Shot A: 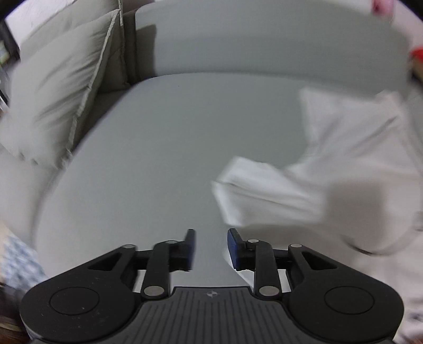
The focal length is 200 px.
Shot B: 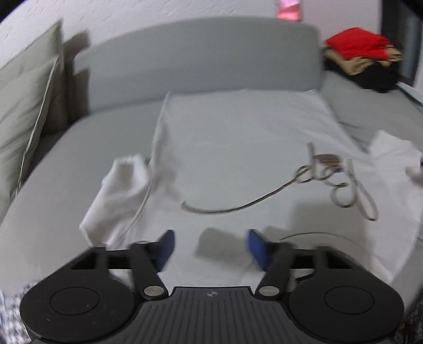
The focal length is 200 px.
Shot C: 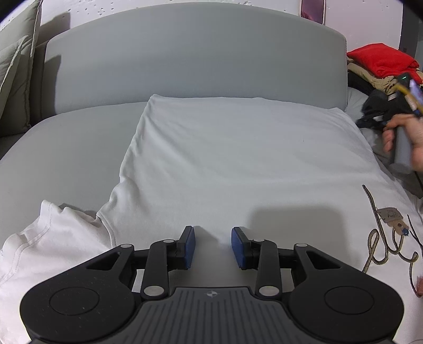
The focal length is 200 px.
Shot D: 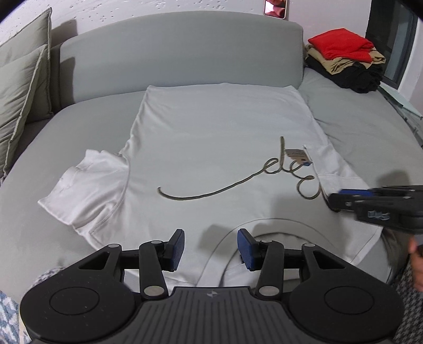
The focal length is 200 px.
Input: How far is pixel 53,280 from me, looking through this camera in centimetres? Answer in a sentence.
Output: It's 5.2 cm away.
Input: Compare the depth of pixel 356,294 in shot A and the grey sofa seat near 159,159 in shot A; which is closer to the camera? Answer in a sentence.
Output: It's pixel 356,294 in shot A.
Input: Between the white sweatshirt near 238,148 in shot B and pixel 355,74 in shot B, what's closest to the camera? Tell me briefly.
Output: The white sweatshirt near 238,148 in shot B, I think.
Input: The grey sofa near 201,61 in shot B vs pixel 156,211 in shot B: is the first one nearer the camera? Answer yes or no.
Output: No
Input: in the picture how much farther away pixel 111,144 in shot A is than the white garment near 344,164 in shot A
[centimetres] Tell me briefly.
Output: 11.1 cm, approximately.
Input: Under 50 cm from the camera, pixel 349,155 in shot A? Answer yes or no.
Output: Yes
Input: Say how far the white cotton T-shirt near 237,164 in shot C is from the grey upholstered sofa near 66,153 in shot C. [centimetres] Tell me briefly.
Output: Straight line: 25.2 cm.
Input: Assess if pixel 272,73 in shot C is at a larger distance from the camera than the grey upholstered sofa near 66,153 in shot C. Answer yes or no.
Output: Yes
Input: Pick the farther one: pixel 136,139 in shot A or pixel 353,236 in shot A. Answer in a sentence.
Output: It would be pixel 136,139 in shot A.
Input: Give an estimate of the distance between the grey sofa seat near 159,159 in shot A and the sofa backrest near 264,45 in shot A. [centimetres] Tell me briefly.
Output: Close to 39.9 cm.
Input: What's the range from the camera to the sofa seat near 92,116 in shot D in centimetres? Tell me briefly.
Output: About 43.0 cm from the camera.
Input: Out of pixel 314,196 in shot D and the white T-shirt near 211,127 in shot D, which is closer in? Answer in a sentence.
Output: Pixel 314,196 in shot D is the nearer one.
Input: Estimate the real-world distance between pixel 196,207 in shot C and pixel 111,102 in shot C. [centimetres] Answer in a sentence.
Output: My estimate is 36.5 cm.
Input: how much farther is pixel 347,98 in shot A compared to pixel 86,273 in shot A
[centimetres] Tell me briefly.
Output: by 30.0 cm
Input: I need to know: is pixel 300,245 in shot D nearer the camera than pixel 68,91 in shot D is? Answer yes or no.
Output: Yes
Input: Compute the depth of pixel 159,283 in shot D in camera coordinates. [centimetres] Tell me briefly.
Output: 6.5 cm or so.
